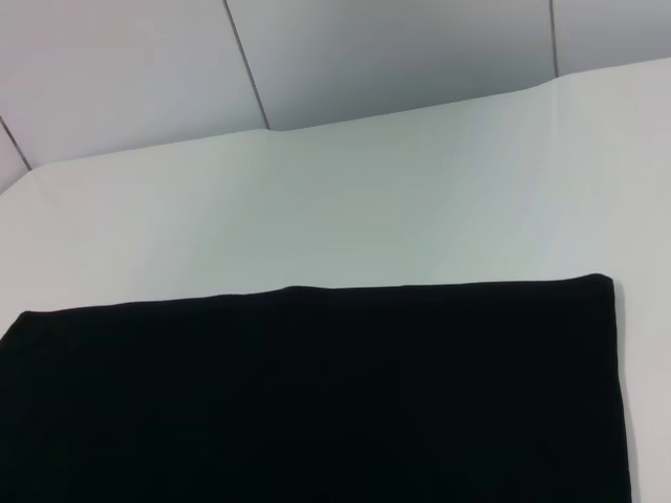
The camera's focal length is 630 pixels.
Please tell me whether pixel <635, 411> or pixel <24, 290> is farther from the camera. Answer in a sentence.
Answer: As for pixel <635, 411> and pixel <24, 290>, the farther away is pixel <24, 290>.
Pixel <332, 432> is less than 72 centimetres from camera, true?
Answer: yes
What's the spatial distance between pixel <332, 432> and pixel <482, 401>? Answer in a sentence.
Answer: The distance of pixel <332, 432> from pixel <482, 401> is about 9.2 centimetres.
